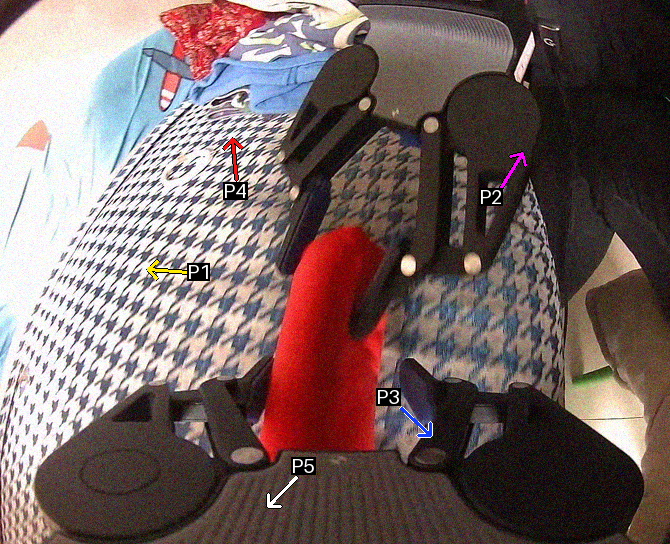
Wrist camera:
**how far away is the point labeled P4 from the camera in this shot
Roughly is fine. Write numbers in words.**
Two hundred seventy-seven millimetres

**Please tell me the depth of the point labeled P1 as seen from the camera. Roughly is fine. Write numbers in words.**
Two hundred nine millimetres

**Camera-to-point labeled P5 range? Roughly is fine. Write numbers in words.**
Forty-four millimetres

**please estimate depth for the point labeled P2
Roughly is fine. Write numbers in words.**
Sixty-six millimetres

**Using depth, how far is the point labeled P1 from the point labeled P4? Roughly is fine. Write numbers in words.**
One hundred fifty-seven millimetres

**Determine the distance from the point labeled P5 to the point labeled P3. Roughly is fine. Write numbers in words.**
Forty millimetres

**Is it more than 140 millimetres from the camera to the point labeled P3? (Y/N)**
N

